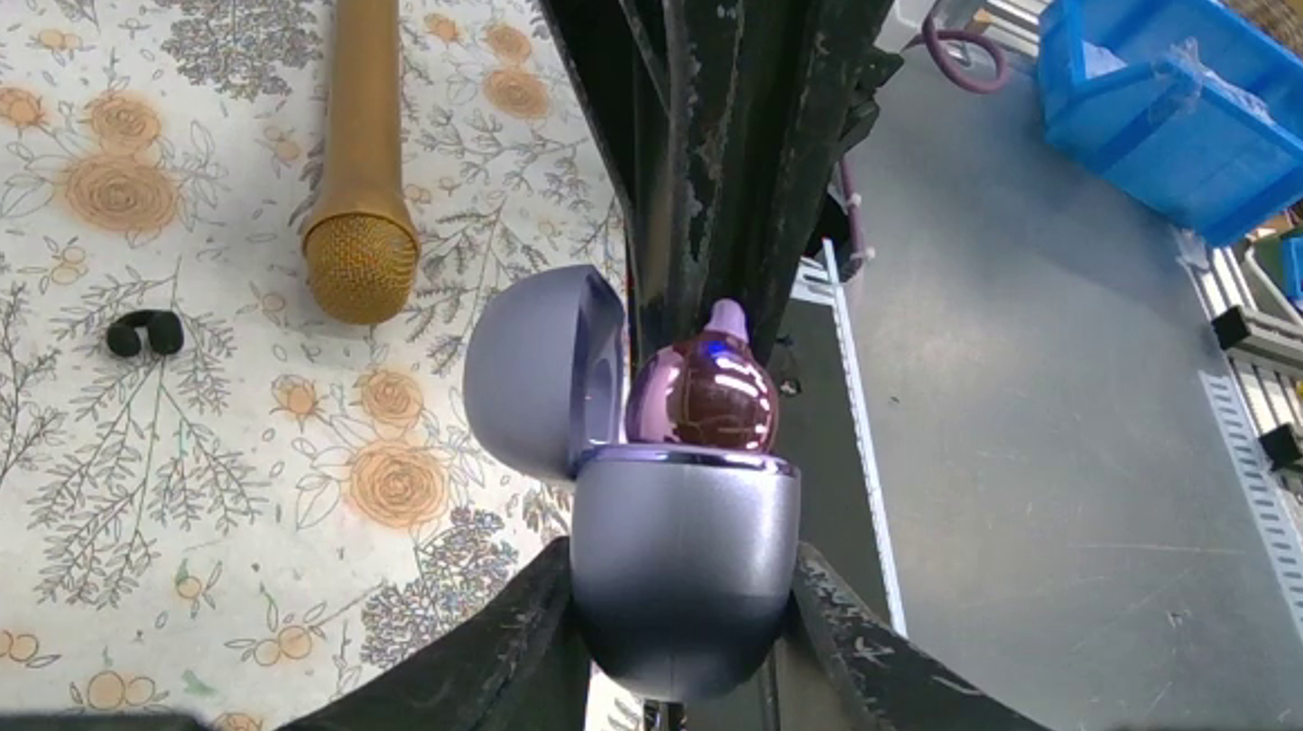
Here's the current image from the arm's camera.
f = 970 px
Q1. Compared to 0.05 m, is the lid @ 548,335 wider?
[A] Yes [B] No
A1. [B]

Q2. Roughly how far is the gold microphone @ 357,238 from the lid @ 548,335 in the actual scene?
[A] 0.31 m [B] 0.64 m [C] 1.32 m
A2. [A]

